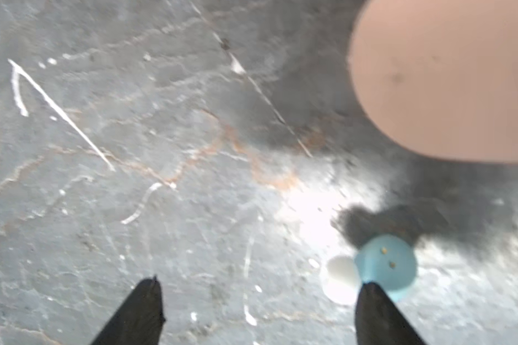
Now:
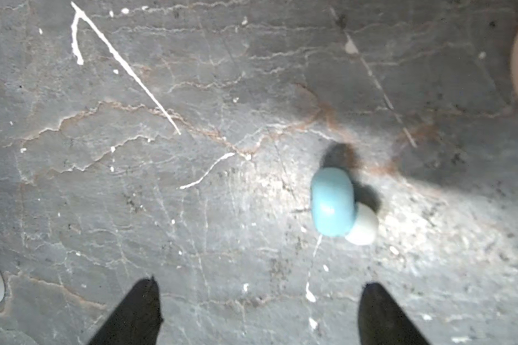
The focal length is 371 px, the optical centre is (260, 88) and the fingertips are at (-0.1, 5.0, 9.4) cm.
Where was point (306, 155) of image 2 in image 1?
[220, 177]
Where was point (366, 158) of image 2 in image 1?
[271, 173]
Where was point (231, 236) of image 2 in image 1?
[172, 266]
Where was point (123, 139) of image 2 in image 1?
[69, 181]
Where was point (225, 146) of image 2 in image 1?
[152, 177]
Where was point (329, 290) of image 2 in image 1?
[265, 311]
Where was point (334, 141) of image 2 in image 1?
[241, 159]
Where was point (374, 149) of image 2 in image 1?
[276, 163]
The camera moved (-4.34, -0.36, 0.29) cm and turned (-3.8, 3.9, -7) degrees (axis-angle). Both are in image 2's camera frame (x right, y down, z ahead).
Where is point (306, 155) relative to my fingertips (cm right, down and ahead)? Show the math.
In image 1: (220, 177)
Lens distortion: small
Without the rotation = (220, 177) rotated by (3.8, -3.9, 7) degrees = (186, 145)
Disparity in x = 186 - 306 = -120 px
Pixels from centre = 186 - 260 = -74 px
Depth = (focal length · move right - pixels from centre · move ahead) / disparity = (371 · (-4.34) - (-74) · 0.29) / (-120) = (-1610.14 - (-21.46)) / (-120) = -1588.68 / (-120) = 13.2 cm
Right of the camera = (x - centre x) · depth / focal length = (306 - 260) · 13.2 / 371 = 1.6 cm
Down from the camera = (y - centre y) · depth / focal length = (155 - 88) · 13.2 / 371 = 2.4 cm
From the fingertips = (right, down, depth) - fingertips = (1.6, 2.4, 13.2) - (-0.1, 5.0, 9.4) = (1.7, -2.6, 3.8) cm
Between the fingers? no
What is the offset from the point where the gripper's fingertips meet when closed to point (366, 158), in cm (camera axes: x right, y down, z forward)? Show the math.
In image 1: (271, 173)
Lens distortion: small
Without the rotation = (271, 173) rotated by (3.8, -3.9, 7) degrees = (237, 147)
Disparity in x = 237 - 366 = -129 px
Pixels from centre = 237 - 260 = -23 px
Depth = (focal length · move right - pixels from centre · move ahead) / disparity = (371 · (-4.34) - (-23) · 0.29) / (-129) = (-1610.14 - (-6.67)) / (-129) = -1603.47 / (-129) = 12.4 cm
Right of the camera ≈ 3.6 cm
Down from the camera ≈ 2.2 cm
From the fingertips = (right, down, depth) - fingertips = (3.6, 2.2, 12.4) - (-0.1, 5.0, 9.4) = (3.7, -2.8, 3.0) cm
Between the fingers? no
